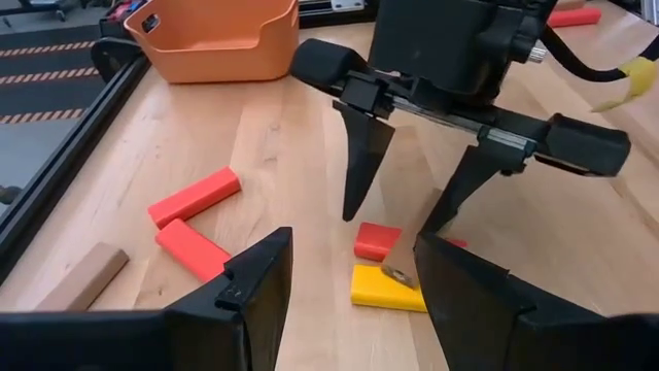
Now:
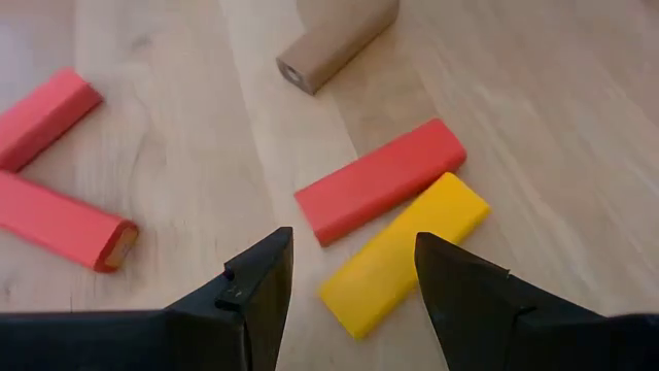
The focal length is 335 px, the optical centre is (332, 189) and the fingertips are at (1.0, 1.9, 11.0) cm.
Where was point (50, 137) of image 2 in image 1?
[207, 205]
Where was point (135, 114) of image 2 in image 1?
[258, 201]
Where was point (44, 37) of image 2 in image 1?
[215, 147]
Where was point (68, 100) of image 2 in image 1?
[224, 186]
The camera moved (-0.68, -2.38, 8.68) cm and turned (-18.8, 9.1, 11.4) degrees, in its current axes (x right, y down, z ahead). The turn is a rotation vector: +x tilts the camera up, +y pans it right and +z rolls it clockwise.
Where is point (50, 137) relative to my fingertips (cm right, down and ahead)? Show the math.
Same point in image 1: (207, 205)
Lens distortion: small
Without the rotation = (207, 205) rotated by (18.8, -9.1, -11.4) degrees = (132, 123)
Parallax in x = 132 - 50 = 82 px
Pixels from centre = 132 - 332 = -200 px
Depth = (focal length * move right - pixels from centre * move ahead) / parallax = (335 * (-0.68) - (-200) * 8.68) / 82 = (-227.8 - (-1736)) / 82 = 1508.2 / 82 = 18.4 cm
Right of the camera ~ -15.7 cm
Down from the camera ~ -2.9 cm
Offset = (right, down, depth) - fingertips = (-15.7, -2.9, 18.4) - (1.0, 1.9, 11.0) = (-16.7, -4.8, 7.4) cm
If I closed now, would that point be between the fingertips? no
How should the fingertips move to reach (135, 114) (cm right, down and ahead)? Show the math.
Same point in image 1: (258, 201)
Lens distortion: small
Without the rotation = (258, 201) rotated by (18.8, -9.1, -11.4) degrees = (188, 108)
Parallax in x = 188 - 135 = 53 px
Pixels from centre = 188 - 332 = -144 px
Depth = (focal length * move right - pixels from centre * move ahead) / parallax = (335 * (-0.68) - (-144) * 8.68) / 53 = (-227.8 - (-1249.92)) / 53 = 1022.12 / 53 = 19.3 cm
Right of the camera = (x - centre x) * depth / focal length = (135 - 332) * 19.3 / 335 = -11.3 cm
Down from the camera = (y - centre y) * depth / focal length = (114 - 189) * 19.3 / 335 = -4.3 cm
Offset = (right, down, depth) - fingertips = (-11.3, -4.3, 19.3) - (1.0, 1.9, 11.0) = (-12.3, -6.2, 8.3) cm
If I closed now, would that point be between the fingertips? no
